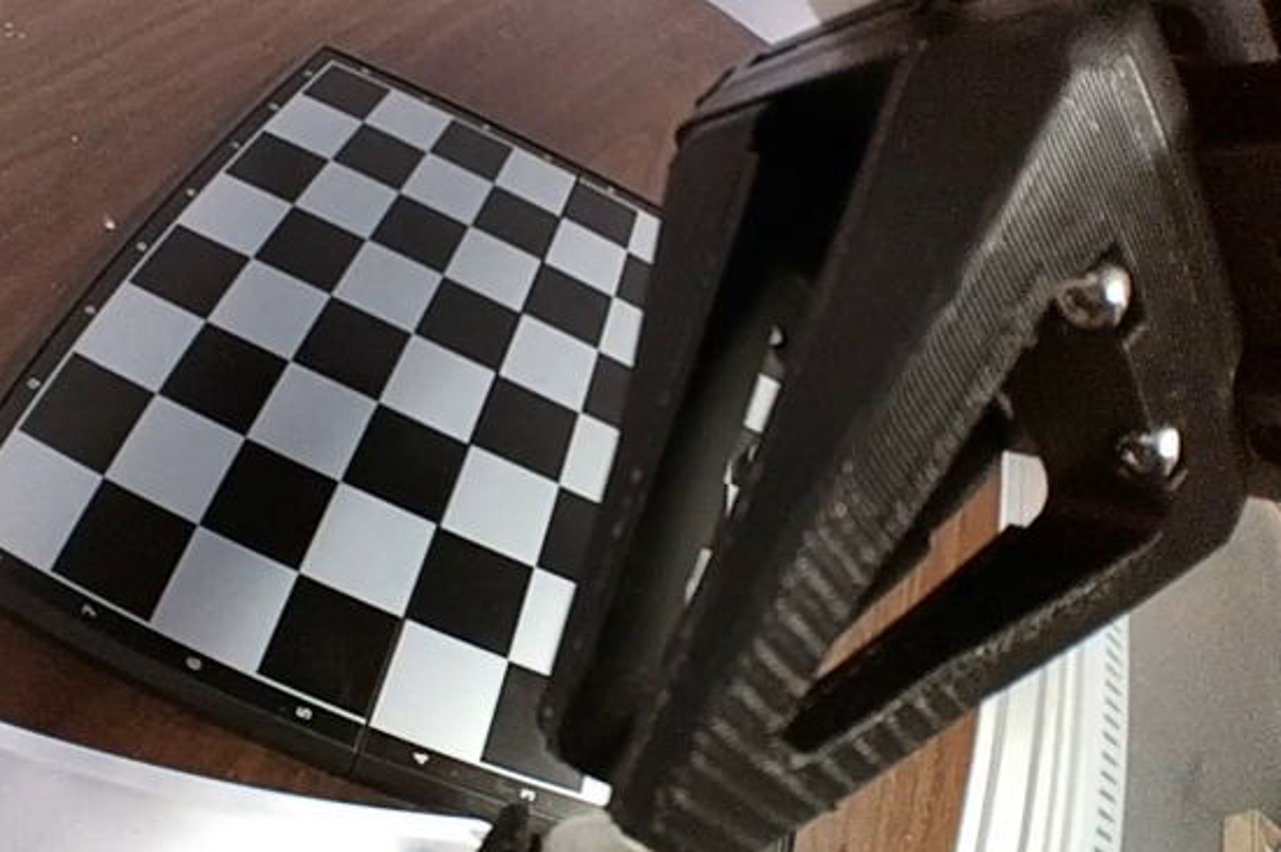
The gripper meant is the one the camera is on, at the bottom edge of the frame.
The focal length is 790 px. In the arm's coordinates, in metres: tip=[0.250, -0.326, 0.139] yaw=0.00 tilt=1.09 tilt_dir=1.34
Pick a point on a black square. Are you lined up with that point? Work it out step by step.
Black square: pixel (124, 548)
Spot straight below the gripper: (602, 838)
Gap right in the picture ≈ -0.093 m
Gap up in the picture ≈ 0.070 m
Picture right, in the arm's axes = (cos(yaw), sin(yaw)) = (cos(0.00), sin(0.00)) = (1.000, 0.000)
Picture up, in the arm's axes = (-sin(yaw), cos(yaw)) = (0.000, 1.000)
Move = gap right * picture right + gap up * picture up = -0.093 * (1.000, 0.000) + 0.070 * (0.000, 1.000) = (-0.093, 0.070) m
Target = tip + move = (0.250, -0.326) + (-0.093, 0.070) = (0.157, -0.256) m
Distance to move = sqrt((-0.093)^2 + 0.070^2) = 0.116 m
Lined up (within 0.02 m)? 0.116 >= 0.02, so no
